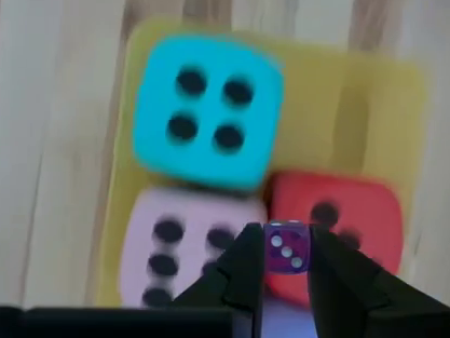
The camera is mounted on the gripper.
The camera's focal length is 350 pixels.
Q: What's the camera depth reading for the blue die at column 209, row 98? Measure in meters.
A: 0.190 m
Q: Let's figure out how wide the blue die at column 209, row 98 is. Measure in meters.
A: 0.078 m
